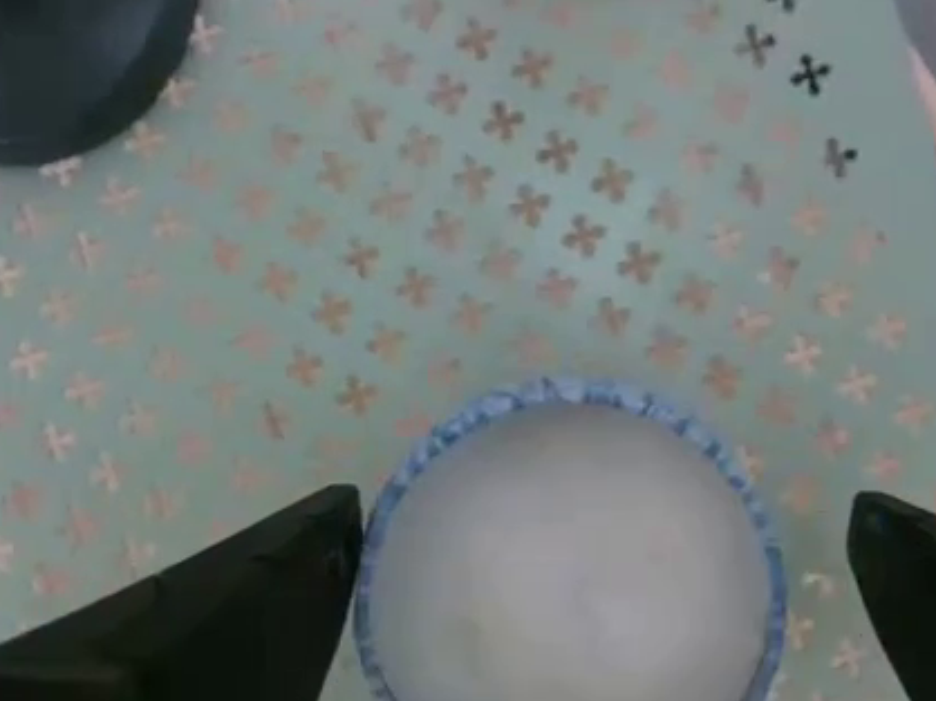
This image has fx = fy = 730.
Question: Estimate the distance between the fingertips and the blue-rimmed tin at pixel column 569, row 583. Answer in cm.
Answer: 1.2

